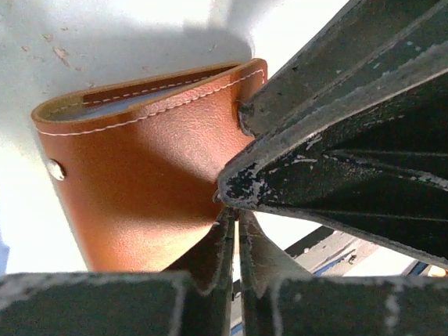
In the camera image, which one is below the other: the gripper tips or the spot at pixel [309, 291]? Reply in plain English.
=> The spot at pixel [309, 291] appears below the gripper tips in the camera image.
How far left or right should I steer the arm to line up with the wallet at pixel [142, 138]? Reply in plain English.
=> I need to move sideways to line up with the wallet at pixel [142, 138], and the move is 1.1 in to the left.
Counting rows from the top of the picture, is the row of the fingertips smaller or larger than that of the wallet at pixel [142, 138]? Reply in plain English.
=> The row number is larger for the fingertips.
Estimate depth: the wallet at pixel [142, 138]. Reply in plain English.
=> By my estimate, the wallet at pixel [142, 138] is 4.0 in from the camera.
